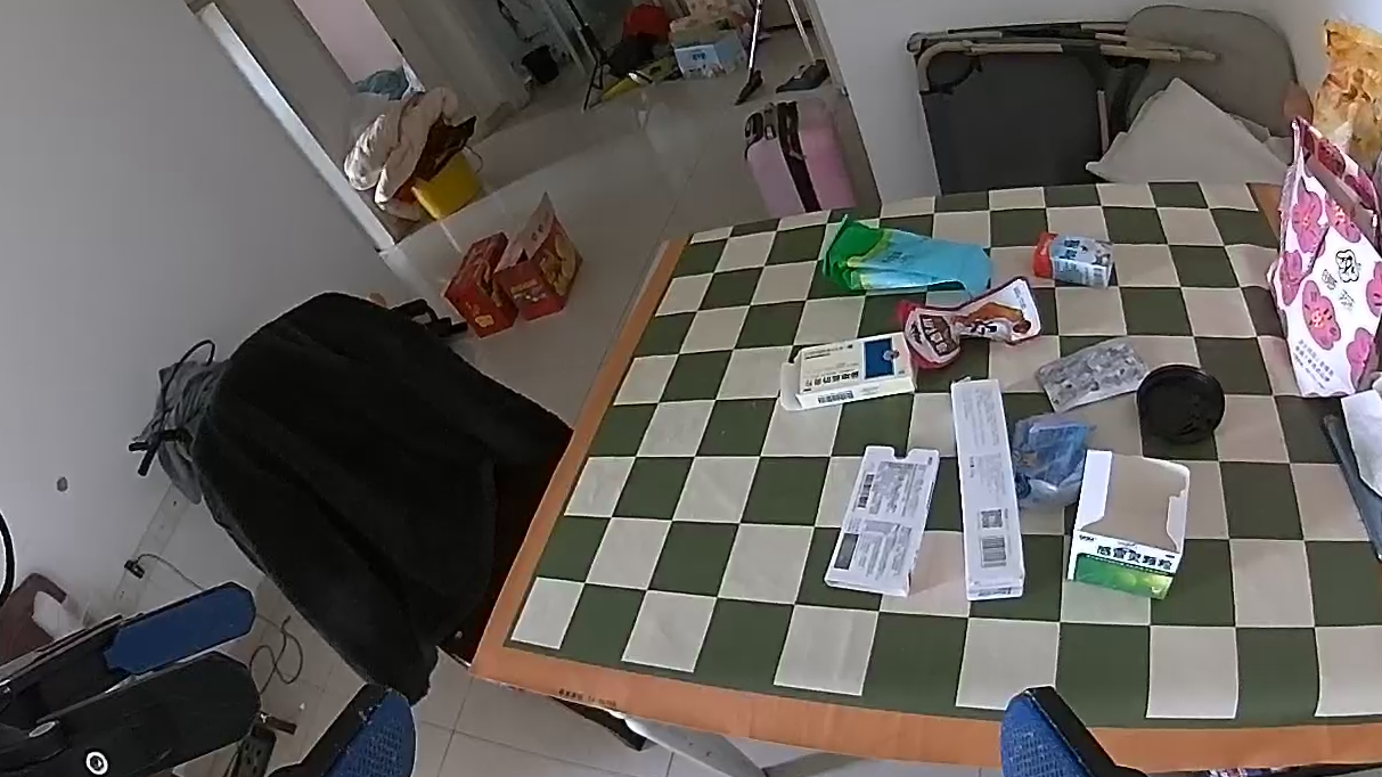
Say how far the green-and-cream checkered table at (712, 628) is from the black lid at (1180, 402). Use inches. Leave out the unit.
18.9
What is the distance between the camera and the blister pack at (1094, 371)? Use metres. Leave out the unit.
0.601
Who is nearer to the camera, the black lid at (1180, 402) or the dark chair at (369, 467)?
black lid
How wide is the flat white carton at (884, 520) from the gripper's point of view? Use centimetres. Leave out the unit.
7.2
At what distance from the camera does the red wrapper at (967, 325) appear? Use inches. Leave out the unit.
27.1
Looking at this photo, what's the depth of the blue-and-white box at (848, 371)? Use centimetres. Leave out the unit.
71.2
